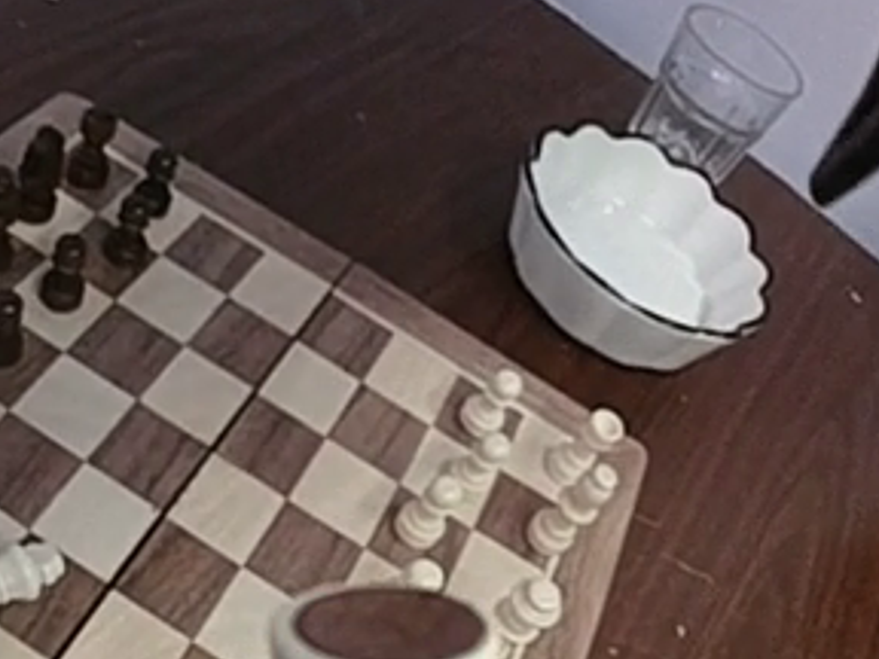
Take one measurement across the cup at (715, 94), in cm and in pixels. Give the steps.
Physical size ≈ 7.2 cm
Edge pixels: (662, 58), (766, 128)
Size in the image = √((766 - 662)² + (128 - 58)²) = 125 px
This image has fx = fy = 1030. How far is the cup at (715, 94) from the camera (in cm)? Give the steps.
Depth = focal length · physical size / size in the image = 1030 · 7.2 / 125 = 59.3 cm
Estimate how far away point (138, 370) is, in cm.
33.7
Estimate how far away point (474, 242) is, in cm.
49.1
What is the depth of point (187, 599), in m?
0.288
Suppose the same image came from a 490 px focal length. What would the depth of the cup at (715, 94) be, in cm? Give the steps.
Depth = focal length · physical size / size in the image = 490 · 7.2 / 125 = 28.2 cm
